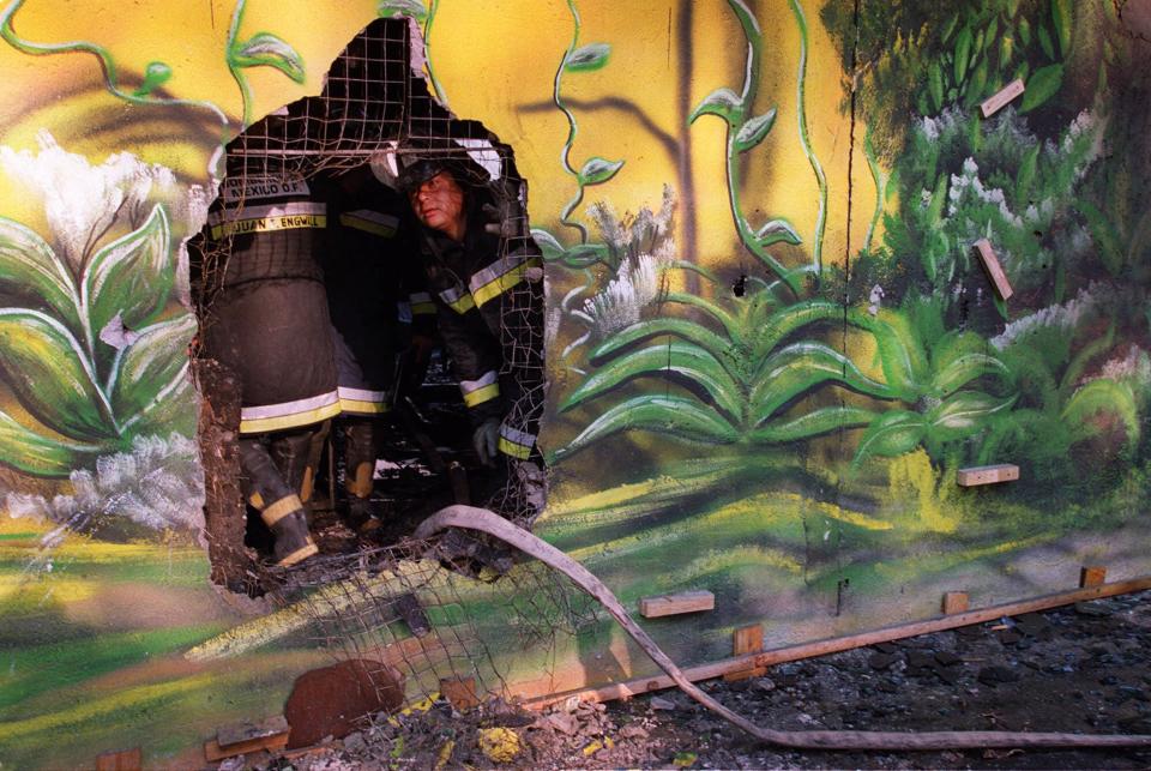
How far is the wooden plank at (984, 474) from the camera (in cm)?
534.0
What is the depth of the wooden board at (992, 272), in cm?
520.7
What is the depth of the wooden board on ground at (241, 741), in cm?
394.0
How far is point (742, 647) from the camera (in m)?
4.895
